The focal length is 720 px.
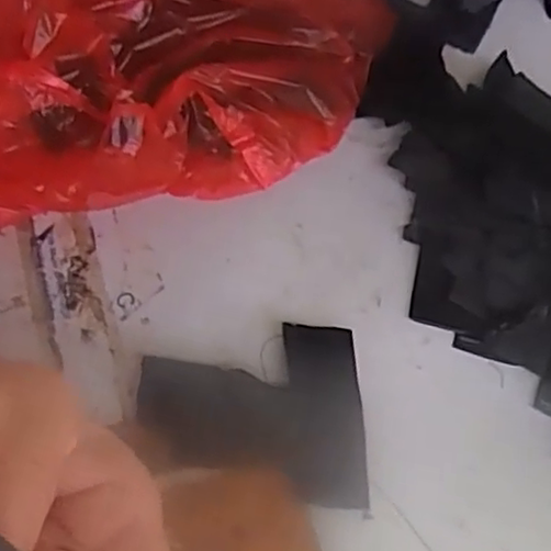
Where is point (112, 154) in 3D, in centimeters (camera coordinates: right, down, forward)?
(-11.2, -8.3, 47.7)

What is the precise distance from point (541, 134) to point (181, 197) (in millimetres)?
272

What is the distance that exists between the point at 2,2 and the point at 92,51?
6.9 centimetres

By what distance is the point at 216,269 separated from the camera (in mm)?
516

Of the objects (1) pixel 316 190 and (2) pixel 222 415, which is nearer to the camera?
(2) pixel 222 415

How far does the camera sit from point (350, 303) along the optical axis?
520 millimetres

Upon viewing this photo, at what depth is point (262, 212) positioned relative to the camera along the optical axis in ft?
1.766

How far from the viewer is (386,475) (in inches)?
18.93

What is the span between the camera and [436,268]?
20.72 inches

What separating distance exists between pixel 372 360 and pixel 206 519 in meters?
0.153

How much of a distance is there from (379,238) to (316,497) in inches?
7.44

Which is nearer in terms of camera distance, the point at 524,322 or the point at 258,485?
the point at 258,485

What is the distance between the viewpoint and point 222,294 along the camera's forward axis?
20.10 inches

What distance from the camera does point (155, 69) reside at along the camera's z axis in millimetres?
501

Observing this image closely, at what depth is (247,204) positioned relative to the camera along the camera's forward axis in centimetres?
53.8

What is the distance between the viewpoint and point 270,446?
18.35 inches

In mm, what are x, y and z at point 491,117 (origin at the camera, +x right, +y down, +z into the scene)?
(163, -121, 563)

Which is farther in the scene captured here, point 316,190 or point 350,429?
point 316,190

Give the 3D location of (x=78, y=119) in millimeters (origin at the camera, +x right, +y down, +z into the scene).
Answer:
(-144, -114, 504)

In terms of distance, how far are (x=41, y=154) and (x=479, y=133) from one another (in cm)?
32.3

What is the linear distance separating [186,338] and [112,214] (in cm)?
10.6
